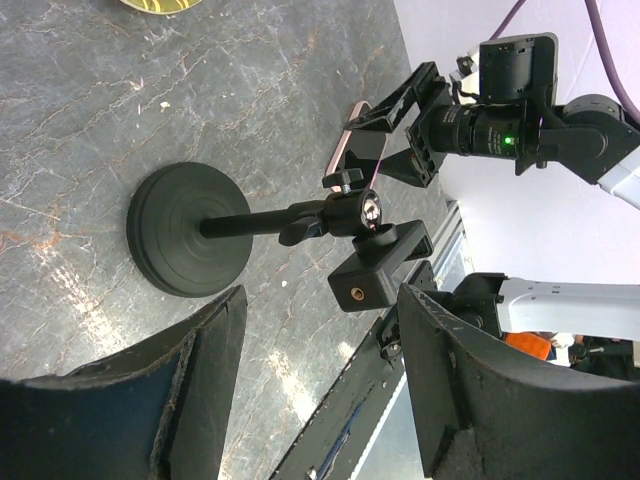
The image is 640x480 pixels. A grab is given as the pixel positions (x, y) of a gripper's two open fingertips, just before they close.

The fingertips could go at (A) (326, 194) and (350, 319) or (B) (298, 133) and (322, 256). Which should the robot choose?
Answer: A

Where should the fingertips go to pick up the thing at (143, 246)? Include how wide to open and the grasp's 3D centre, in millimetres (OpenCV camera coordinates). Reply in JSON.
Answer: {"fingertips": [[319, 277], [386, 207]], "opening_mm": 86, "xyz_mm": [19, -2, 236]}

